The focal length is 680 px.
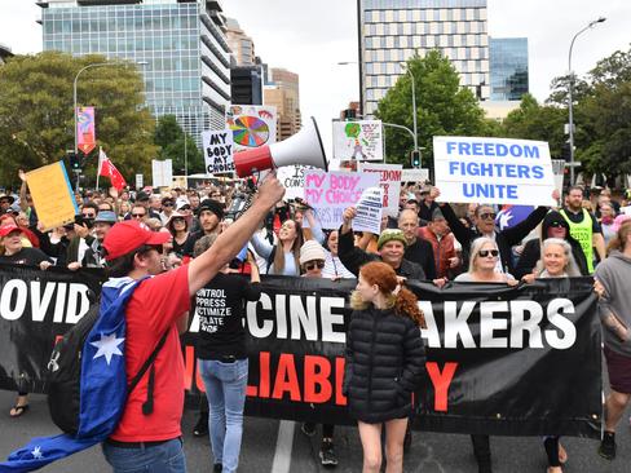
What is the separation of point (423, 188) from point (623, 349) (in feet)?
31.0

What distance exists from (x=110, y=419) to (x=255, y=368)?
267 centimetres

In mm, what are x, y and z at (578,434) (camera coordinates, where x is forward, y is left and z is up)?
(4630, -1802, -1359)

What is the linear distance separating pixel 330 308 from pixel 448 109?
48147 millimetres

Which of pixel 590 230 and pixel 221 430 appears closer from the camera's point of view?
pixel 221 430

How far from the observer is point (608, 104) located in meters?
34.0

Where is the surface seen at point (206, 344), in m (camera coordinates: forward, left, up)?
(4.43, 0.71, -0.70)

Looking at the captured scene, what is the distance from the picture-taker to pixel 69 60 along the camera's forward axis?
57.8m

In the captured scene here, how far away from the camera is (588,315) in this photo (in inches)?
187

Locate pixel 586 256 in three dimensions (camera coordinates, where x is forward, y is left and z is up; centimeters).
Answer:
(714, -286, -21)

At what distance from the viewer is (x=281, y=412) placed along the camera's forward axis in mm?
5208

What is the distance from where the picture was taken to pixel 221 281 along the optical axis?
451cm

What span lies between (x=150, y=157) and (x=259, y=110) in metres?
50.9

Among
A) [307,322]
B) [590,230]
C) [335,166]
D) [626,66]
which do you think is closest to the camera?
[307,322]

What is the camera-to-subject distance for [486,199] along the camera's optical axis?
21.7 feet

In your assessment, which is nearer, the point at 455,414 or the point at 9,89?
the point at 455,414

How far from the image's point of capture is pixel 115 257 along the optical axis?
9.27 ft

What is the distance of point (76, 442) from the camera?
2726mm

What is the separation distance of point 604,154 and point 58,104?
136ft

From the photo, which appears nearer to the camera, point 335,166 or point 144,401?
point 144,401

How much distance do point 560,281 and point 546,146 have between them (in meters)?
2.52

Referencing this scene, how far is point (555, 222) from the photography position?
6.85 m

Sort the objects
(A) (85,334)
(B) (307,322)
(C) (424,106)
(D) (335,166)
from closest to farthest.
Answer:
(A) (85,334), (B) (307,322), (D) (335,166), (C) (424,106)
